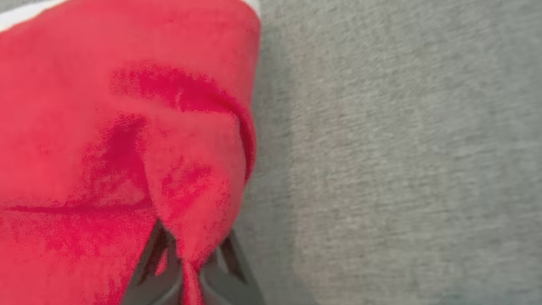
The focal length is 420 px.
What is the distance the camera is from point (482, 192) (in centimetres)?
11.3

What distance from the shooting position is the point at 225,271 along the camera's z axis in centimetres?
8.2

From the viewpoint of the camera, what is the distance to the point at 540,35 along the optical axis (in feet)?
0.406

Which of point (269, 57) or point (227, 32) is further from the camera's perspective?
point (269, 57)

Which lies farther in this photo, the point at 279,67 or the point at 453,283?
the point at 279,67

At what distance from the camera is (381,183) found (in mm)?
119

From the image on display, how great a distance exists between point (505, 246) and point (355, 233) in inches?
1.28

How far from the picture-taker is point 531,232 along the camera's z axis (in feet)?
0.354

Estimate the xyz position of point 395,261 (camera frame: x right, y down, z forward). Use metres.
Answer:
(0.030, 0.027, 0.111)

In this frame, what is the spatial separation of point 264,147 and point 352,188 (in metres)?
0.028

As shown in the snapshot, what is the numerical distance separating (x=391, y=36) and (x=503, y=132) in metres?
0.040

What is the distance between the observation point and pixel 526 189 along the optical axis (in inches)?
4.39

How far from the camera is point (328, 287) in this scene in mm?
112

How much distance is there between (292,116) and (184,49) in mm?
41

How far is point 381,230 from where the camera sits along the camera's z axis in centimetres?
11.4

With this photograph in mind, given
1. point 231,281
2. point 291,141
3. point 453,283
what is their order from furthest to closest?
point 291,141, point 453,283, point 231,281

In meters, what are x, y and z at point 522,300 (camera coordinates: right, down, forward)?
(0.055, 0.033, 0.104)

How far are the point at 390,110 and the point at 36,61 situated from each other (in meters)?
0.105

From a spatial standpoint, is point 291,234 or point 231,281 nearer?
point 231,281

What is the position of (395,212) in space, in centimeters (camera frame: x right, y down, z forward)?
(3.1, 1.6, 11.5)

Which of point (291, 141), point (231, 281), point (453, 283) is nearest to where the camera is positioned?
point (231, 281)

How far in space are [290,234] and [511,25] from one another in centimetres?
7.9

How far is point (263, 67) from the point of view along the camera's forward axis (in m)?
0.139
